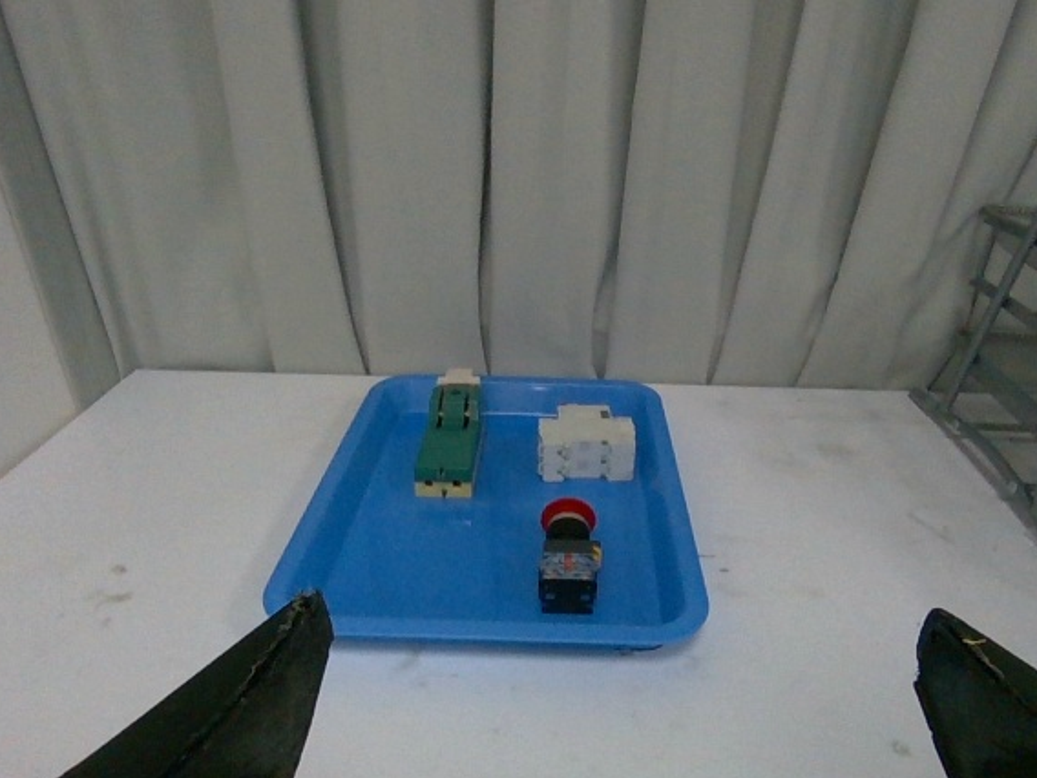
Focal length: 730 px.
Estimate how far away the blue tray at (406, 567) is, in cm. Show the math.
Real span ≈ 25.8 cm
Edges: (311, 503), (686, 517)
Span in the image = √((686 − 311)² + (517 − 503)²) = 375 px
Depth = focal length × real span / span in the image = 730 × 25.8 / 375 = 50.2 cm
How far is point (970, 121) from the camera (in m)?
0.567
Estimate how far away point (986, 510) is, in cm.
55.7
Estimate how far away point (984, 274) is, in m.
0.637
